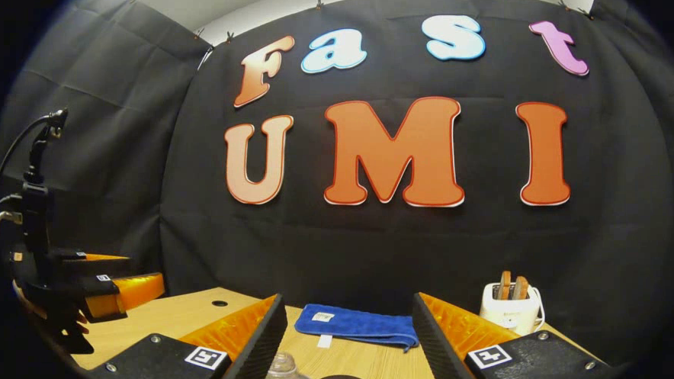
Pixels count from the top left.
Would you say pixel x=377, y=244 is behind pixel x=487, y=187, depth-wise, from the camera's view? Yes.
Give an estimate of the distance between pixel x=209, y=154 and pixel x=223, y=217. Answer in meters. Reply in plain English. About 0.294m apart.
Measure how far pixel x=535, y=101 and pixel x=487, y=187 are from each other. Answer in meters. Reply in plain English. My estimate is 0.319m.
Camera-wise, pixel x=209, y=154 or pixel x=547, y=266, which is closer? Reply in plain English. Pixel x=547, y=266.
Which one is closer to the lens, pixel x=291, y=74 or pixel x=535, y=101, in this image? Reply in plain English. Pixel x=535, y=101 is nearer the lens.
